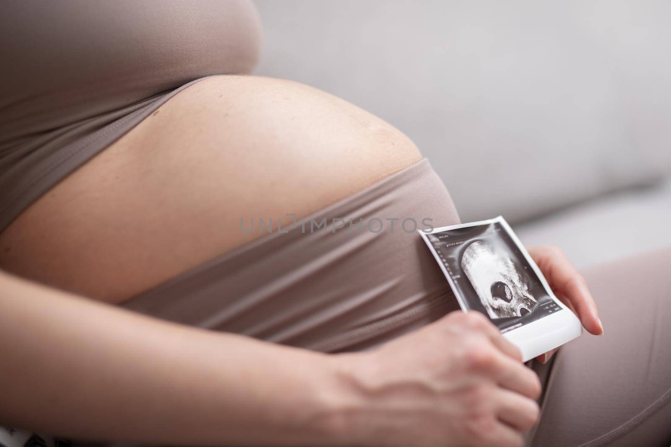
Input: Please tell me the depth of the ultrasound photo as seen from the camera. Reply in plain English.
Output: Maybe 0.384 meters.
